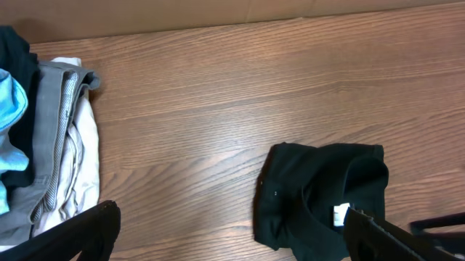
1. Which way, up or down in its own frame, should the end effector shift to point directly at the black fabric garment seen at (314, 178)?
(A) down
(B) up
(A)
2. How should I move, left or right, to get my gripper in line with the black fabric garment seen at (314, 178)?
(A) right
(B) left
(A)
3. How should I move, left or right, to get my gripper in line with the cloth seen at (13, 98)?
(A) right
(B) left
(B)
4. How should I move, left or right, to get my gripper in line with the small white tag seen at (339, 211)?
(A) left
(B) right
(B)
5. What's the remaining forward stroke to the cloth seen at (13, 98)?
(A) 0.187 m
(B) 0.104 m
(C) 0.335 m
(A)
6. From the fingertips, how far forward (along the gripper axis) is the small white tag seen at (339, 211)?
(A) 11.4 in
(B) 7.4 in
(B)
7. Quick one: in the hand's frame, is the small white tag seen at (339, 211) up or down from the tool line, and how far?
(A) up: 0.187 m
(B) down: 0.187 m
(B)
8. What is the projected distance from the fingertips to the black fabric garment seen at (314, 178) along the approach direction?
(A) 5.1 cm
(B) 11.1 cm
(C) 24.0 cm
(C)
